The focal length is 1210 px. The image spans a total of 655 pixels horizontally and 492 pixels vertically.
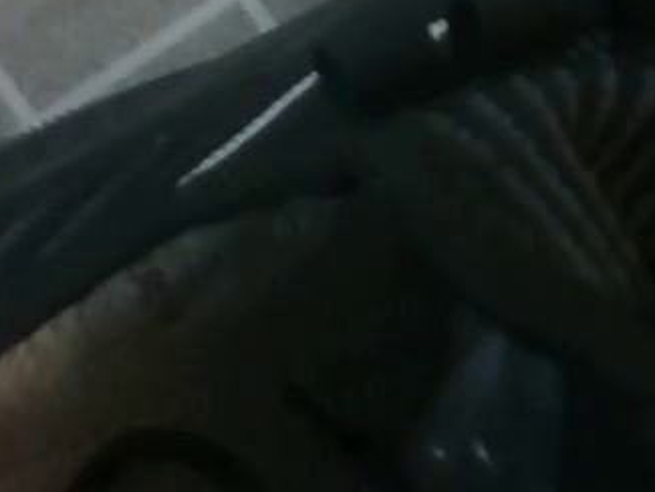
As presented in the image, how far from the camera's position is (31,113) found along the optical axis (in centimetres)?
19.7

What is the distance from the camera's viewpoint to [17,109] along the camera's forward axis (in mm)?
197

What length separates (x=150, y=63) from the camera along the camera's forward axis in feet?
0.65

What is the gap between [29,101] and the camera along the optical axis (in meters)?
0.20

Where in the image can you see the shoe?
(571, 244)

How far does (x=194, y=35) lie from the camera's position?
198 millimetres

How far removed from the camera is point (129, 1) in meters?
0.20
